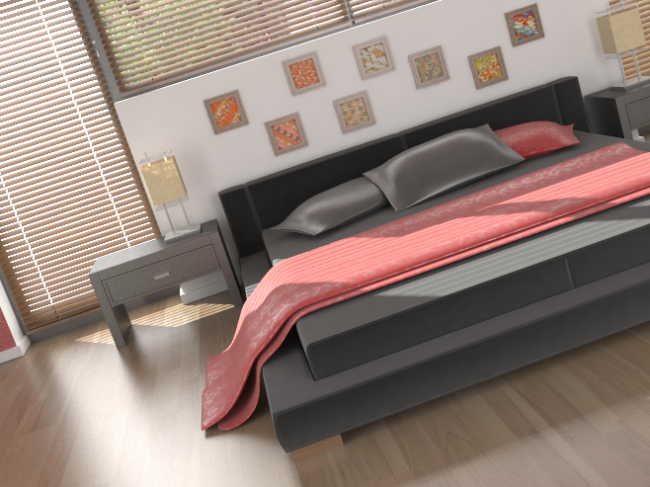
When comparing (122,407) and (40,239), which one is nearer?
(122,407)

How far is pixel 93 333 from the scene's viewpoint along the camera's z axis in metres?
5.10

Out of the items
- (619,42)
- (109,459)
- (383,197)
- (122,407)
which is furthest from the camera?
(619,42)

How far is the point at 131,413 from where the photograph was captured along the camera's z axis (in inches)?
144

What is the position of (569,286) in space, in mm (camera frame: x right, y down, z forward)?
(823, 146, 2926)

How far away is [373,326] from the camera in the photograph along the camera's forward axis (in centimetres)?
286

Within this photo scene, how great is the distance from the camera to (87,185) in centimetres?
516

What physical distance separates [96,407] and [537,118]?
113 inches

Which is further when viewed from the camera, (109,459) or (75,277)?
(75,277)

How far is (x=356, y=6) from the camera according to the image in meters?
5.24

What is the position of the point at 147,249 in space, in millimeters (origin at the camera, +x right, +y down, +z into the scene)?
(-948, 32, 4718)

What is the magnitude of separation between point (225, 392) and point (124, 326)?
1632 millimetres

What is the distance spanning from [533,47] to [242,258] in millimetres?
2093

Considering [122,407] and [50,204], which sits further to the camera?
[50,204]

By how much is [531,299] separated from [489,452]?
2.13 ft

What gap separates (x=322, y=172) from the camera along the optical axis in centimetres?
487

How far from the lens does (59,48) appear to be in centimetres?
500

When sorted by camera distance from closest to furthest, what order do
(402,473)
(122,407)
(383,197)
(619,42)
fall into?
(402,473) → (122,407) → (383,197) → (619,42)

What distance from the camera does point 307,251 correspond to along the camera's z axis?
13.3ft

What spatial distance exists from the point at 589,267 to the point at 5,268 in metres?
3.57

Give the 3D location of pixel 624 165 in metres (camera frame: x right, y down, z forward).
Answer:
(1.23, -0.32, 3.56)

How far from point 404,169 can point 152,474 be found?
2.03m

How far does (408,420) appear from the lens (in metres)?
2.81
